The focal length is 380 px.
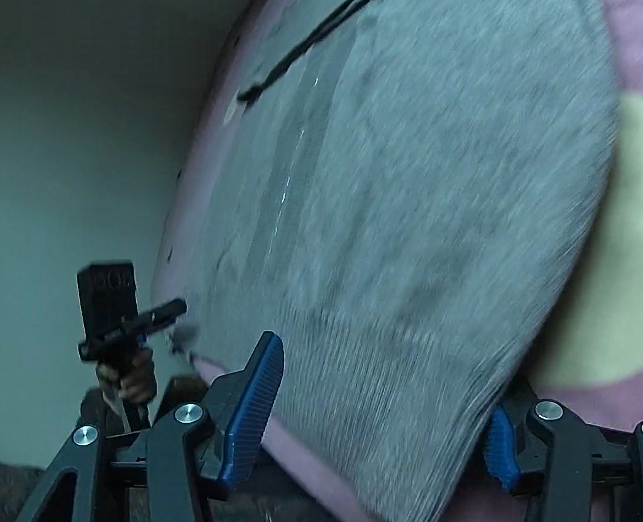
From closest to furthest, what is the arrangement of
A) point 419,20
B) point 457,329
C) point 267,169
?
point 457,329
point 419,20
point 267,169

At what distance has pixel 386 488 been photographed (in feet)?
0.418

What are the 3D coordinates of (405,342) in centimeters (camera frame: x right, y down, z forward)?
(3.3, 3.3, 14.7)

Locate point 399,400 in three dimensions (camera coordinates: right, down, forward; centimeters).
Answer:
(3.0, 5.5, 14.0)

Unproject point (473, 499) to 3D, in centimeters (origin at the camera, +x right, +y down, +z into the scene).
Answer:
(5.1, 8.7, 10.9)

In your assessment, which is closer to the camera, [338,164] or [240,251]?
[338,164]

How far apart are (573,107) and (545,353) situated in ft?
0.280

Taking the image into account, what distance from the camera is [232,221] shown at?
41.6 cm

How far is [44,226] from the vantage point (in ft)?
3.270

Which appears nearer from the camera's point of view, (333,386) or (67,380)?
(333,386)

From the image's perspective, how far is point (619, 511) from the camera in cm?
4.8

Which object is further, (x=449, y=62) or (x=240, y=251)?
(x=240, y=251)

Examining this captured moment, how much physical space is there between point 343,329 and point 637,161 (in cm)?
14.8

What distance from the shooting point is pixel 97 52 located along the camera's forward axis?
38.87 inches

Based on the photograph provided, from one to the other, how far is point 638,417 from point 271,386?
10.8 cm

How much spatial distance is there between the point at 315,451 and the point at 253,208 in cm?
24.4

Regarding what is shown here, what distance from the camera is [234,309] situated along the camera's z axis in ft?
1.149

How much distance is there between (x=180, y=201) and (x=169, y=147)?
0.328m

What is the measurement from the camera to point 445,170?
0.153m

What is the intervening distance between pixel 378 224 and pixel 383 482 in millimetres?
119

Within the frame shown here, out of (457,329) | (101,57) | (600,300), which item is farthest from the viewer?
(101,57)

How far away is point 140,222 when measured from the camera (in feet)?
3.753

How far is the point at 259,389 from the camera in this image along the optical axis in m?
0.100
